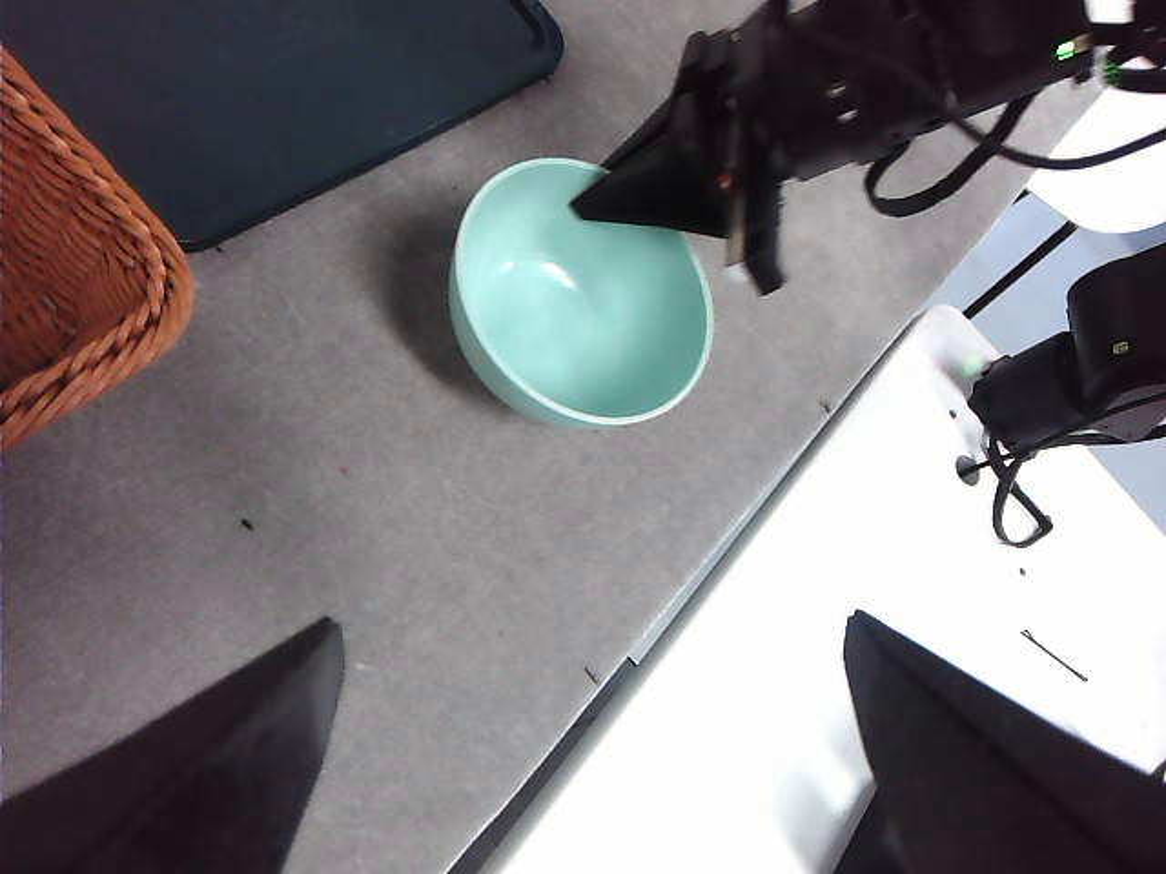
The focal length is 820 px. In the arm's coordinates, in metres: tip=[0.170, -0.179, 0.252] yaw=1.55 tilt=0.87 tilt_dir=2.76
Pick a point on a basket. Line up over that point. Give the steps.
Basket: at (75, 272)
Going straight down, the gripper lands at: (369, 754)
Gap right in the picture: about -0.128 m
Gap up in the picture: about 0.158 m
Picture right, in the arm's axes = (cos(yaw), sin(yaw)) = (cos(1.55), sin(1.55)) = (0.021, 1.000)
Picture up, in the arm's axes = (-sin(yaw), cos(yaw)) = (-1.000, 0.021)
Move = gap right * picture right + gap up * picture up = -0.128 * (0.021, 1.000) + 0.158 * (-1.000, 0.021) = (-0.161, -0.125) m
Goal = tip + move = (0.170, -0.179) + (-0.161, -0.125) = (0.009, -0.304) m
Distance to move = sqrt((-0.161)^2 + (-0.125)^2) = 0.204 m
Lined up to begin with (within 0.02 m)? 0.204 >= 0.02, so no
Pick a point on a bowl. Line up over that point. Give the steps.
Bowl: at (583, 290)
Going straight down, the gripper lands at: (369, 754)
Gap right in the picture: about 0.078 m
Gap up in the picture: about 0.219 m
Picture right, in the arm's axes = (cos(yaw), sin(yaw)) = (cos(1.55), sin(1.55)) = (0.021, 1.000)
Picture up, in the arm's axes = (-sin(yaw), cos(yaw)) = (-1.000, 0.021)
Move = gap right * picture right + gap up * picture up = 0.078 * (0.021, 1.000) + 0.219 * (-1.000, 0.021) = (-0.217, 0.083) m
Goal = tip + move = (0.170, -0.179) + (-0.217, 0.083) = (-0.047, -0.096) m
Distance to move = sqrt((-0.217)^2 + 0.083^2) = 0.232 m
Lined up to begin with (within 0.02 m)? 0.232 >= 0.02, so no
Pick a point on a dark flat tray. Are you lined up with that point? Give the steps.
Dark flat tray: at (276, 93)
Going straight down, the gripper lands at: (369, 754)
Gap right in the picture: about -0.078 m
Gap up in the picture: about 0.287 m
Picture right, in the arm's axes = (cos(yaw), sin(yaw)) = (cos(1.55), sin(1.55)) = (0.021, 1.000)
Picture up, in the arm's axes = (-sin(yaw), cos(yaw)) = (-1.000, 0.021)
Move = gap right * picture right + gap up * picture up = -0.078 * (0.021, 1.000) + 0.287 * (-1.000, 0.021) = (-0.289, -0.072) m
Goal = tip + move = (0.170, -0.179) + (-0.289, -0.072) = (-0.119, -0.251) m
Distance to move = sqrt((-0.289)^2 + (-0.072)^2) = 0.298 m
Lined up (within 0.02 m)? 0.298 >= 0.02, so no
